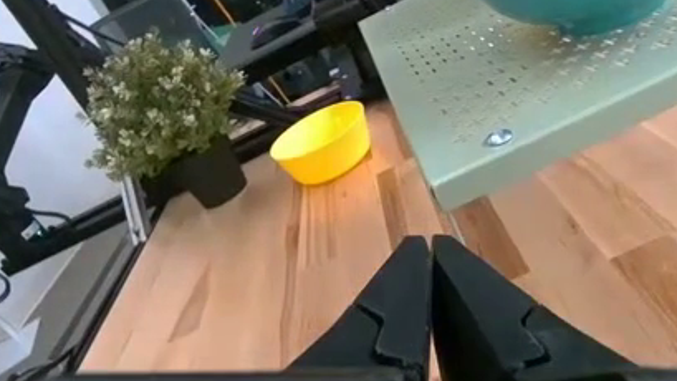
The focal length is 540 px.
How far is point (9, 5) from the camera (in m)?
0.66
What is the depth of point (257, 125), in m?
0.83
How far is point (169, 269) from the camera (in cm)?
59.8
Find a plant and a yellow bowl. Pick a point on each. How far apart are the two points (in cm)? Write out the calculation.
Plant: at (161, 88), depth ≈ 59.0 cm
Yellow bowl: at (318, 164), depth ≈ 58.6 cm
Gap in the image plane ≈ 19.4 cm
Depth gap = 59.0 − 58.6 = 0.4 cm
Distance = √(gap in the image plane² + depth gap²) = √(19.4² + 0.4²) = 19.4 cm
